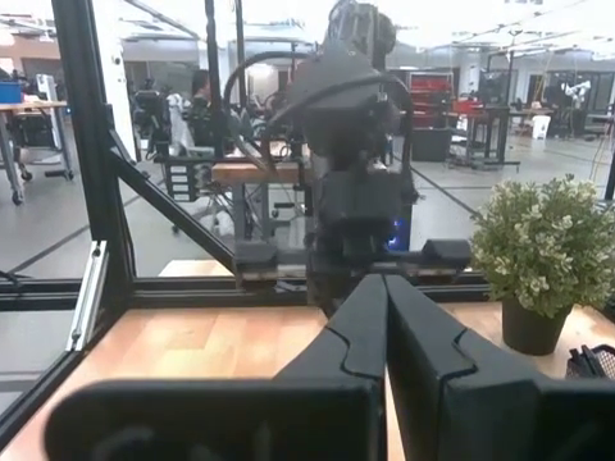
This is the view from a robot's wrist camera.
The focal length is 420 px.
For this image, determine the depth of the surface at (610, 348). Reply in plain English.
0.34m.

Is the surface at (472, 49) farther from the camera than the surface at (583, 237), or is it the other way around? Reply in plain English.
The surface at (472, 49).

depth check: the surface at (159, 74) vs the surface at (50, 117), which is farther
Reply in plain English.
The more distant is the surface at (50, 117).

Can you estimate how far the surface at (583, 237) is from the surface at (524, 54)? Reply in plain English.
Estimated: 4.39m.

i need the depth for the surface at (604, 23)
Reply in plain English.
That's 3.65m.

